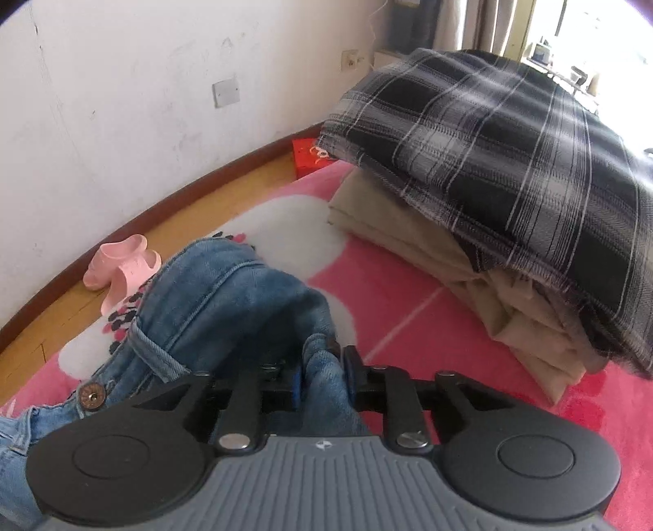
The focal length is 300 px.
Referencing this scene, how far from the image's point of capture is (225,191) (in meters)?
0.91

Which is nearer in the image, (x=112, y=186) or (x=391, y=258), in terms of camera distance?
(x=391, y=258)

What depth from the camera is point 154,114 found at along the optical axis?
25.62 inches

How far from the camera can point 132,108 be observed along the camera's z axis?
59.4 cm

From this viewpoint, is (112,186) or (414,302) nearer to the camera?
(414,302)

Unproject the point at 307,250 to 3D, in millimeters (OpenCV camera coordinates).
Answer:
(-14, -20, 191)

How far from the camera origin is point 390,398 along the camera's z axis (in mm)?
78

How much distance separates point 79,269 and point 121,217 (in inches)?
8.96

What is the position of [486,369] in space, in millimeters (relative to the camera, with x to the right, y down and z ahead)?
(87, 48, 149)

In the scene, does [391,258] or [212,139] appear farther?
[212,139]

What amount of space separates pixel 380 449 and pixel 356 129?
0.14 metres

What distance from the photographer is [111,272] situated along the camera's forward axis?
26.87 inches

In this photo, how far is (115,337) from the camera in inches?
6.39

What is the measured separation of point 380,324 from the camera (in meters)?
0.17

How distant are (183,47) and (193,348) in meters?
0.85

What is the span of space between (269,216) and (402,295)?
0.352 ft

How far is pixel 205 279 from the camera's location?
13.7 centimetres
